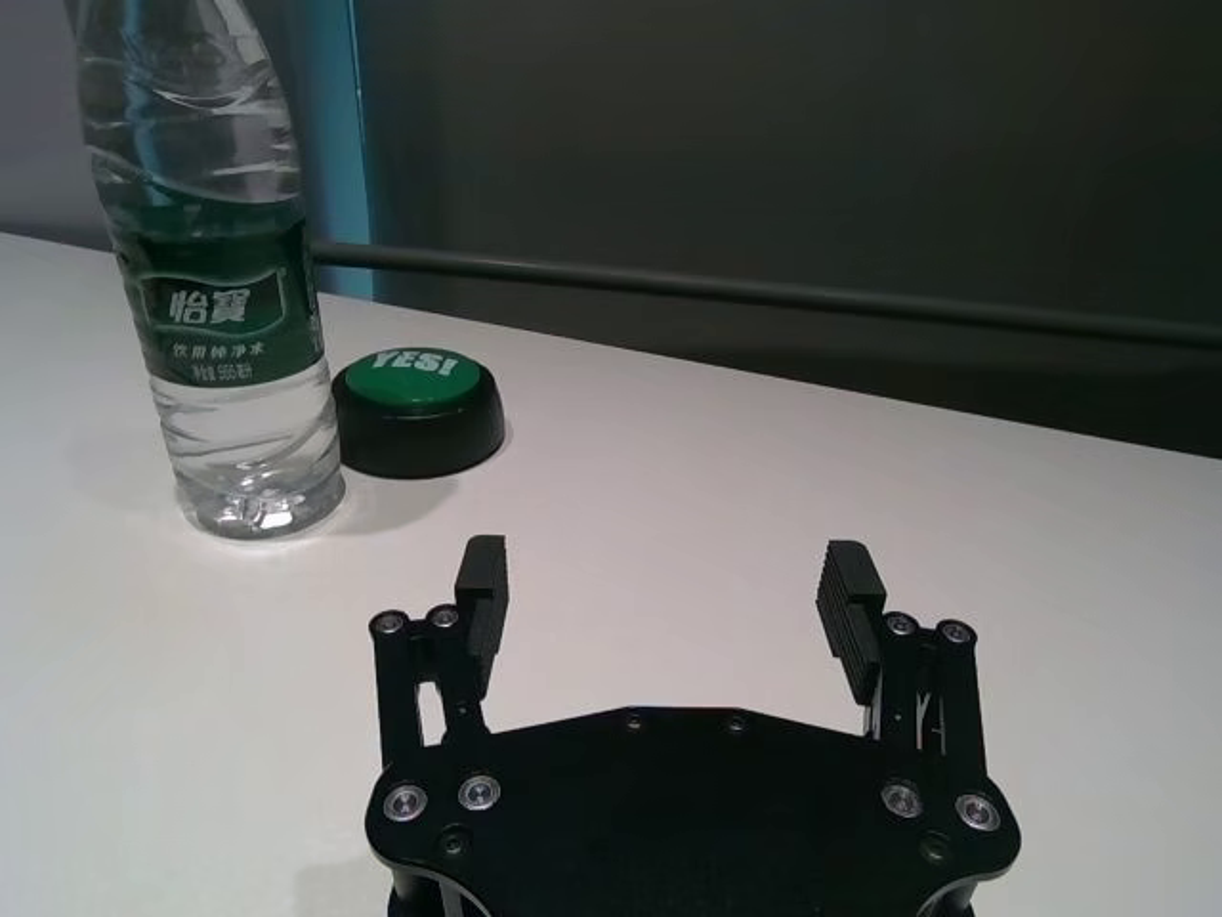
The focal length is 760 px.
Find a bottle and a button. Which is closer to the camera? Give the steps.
Bottle: at (220, 287), depth ≈ 24.5 cm
Button: at (417, 409), depth ≈ 33.2 cm
Depths: 24.5 < 33.2
Closer: bottle
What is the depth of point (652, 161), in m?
0.796
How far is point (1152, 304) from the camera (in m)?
0.748
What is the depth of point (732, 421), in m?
0.407
